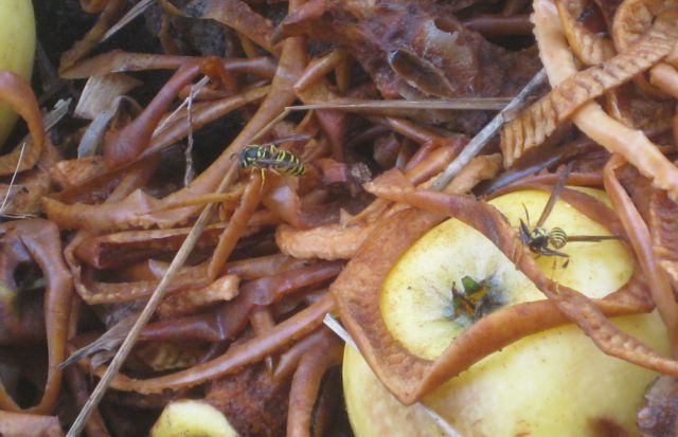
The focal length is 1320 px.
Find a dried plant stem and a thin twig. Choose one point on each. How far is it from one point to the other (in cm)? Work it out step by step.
Dried plant stem: pixel (488, 131), depth: about 28.5 cm
Thin twig: pixel (413, 104), depth: about 29.8 cm
Offset across the image: about 1.7 cm
Depth offset = 29.8 - 28.5 = 1.3 cm
Distance = sqrt(offset across the image^2 + depth offset^2) = sqrt(1.7^2 + 1.3^2) = 2.1 cm
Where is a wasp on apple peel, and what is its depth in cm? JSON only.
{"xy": [555, 234], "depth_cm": 25.5}
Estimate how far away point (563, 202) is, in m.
0.270
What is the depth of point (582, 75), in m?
0.265
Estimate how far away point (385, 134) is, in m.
0.314
